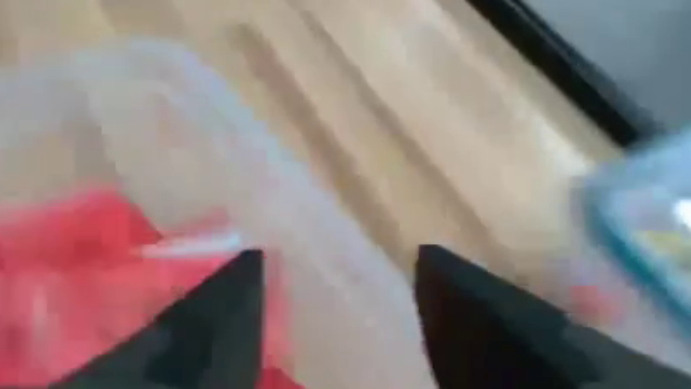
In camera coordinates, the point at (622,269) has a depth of 224 mm.
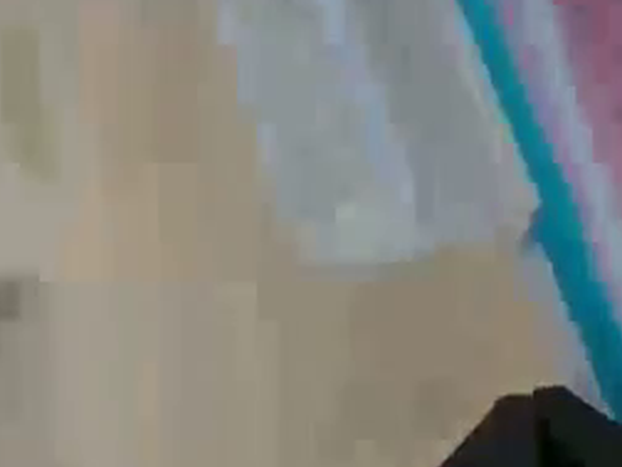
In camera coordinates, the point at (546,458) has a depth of 83 mm.
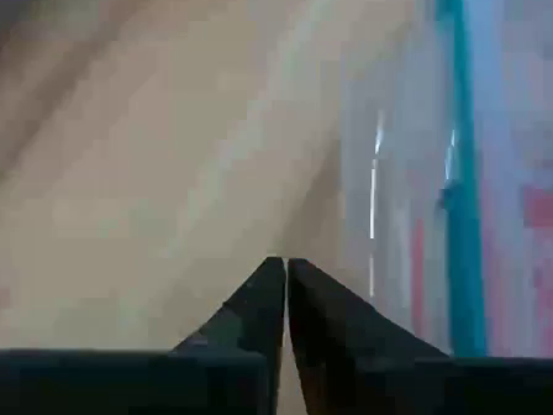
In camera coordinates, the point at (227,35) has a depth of 195 mm.
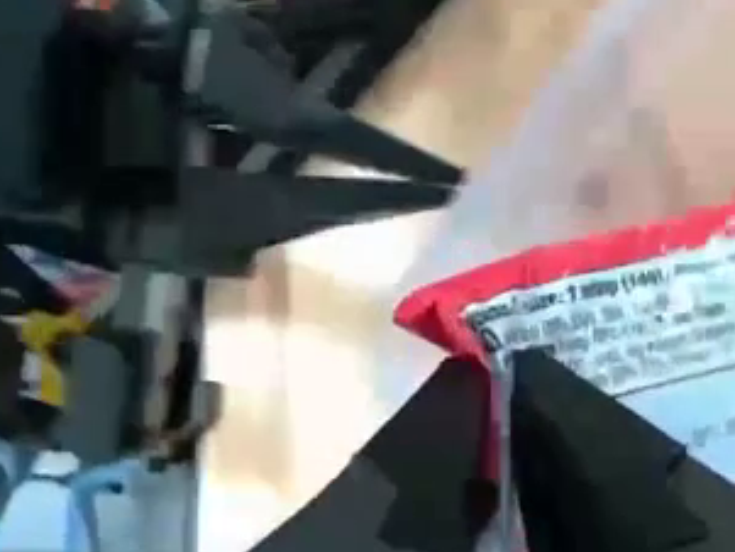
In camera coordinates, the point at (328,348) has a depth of 371 mm.
